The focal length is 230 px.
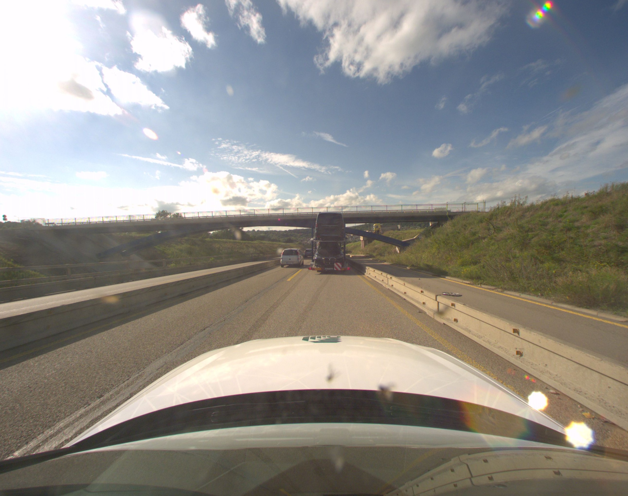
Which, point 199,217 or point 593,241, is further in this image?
point 199,217

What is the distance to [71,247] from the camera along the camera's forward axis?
144ft

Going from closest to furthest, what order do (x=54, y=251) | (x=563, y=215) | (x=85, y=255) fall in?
(x=563, y=215), (x=54, y=251), (x=85, y=255)

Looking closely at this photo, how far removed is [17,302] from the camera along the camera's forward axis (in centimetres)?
846

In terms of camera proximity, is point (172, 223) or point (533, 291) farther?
point (172, 223)

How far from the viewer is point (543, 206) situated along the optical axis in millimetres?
16107

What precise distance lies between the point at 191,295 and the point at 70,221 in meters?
52.2

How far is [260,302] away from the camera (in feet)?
22.3

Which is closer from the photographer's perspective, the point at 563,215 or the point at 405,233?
the point at 563,215

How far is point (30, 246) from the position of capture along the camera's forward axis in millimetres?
38325

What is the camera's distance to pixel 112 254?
1799 inches

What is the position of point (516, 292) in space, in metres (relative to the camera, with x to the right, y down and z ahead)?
(6.18, 1.42, 7.31)

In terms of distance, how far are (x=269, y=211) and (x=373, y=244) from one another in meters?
32.2

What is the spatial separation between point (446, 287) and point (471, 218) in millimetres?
18455

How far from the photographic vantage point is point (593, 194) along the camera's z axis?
14.2 meters

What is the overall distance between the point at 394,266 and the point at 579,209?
11156 millimetres

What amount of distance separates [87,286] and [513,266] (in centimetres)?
1899

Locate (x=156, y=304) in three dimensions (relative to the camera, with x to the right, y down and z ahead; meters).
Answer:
(-4.61, 1.62, 6.67)

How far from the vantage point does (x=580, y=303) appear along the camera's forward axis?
5688mm

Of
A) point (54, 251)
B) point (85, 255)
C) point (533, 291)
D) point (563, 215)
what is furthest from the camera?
point (85, 255)

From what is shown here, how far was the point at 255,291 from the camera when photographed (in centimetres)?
846

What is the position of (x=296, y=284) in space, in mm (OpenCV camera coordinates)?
(-951, 1615, 10255)

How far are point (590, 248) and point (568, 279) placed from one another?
6.21 metres
